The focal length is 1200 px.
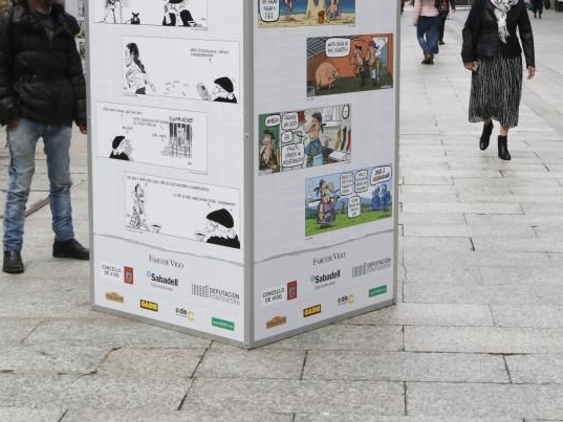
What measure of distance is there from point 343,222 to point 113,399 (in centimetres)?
151

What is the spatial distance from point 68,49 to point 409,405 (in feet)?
11.0

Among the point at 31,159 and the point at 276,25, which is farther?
the point at 31,159

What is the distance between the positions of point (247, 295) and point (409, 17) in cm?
4667

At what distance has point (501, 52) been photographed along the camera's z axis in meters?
10.8

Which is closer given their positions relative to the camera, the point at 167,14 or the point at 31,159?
the point at 167,14

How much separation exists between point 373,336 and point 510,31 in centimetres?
574

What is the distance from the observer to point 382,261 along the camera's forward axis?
6.08 meters

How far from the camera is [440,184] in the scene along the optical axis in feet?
32.2

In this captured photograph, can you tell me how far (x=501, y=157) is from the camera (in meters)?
11.1

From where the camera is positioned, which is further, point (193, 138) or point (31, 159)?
point (31, 159)

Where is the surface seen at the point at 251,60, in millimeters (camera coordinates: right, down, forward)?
(-131, -650, 5172)

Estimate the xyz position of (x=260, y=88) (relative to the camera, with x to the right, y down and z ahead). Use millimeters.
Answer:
(-92, -536, 5250)

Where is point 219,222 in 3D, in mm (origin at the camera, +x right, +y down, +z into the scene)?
(-281, 52, 5507)

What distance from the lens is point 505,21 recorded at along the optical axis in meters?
10.7

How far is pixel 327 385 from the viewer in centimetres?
502

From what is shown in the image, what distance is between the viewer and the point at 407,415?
4.66 meters

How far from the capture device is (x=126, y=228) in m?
5.94

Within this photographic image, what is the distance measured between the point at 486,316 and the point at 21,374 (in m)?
2.27

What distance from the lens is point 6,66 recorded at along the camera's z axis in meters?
6.91

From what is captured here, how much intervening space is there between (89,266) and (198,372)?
68.7 inches
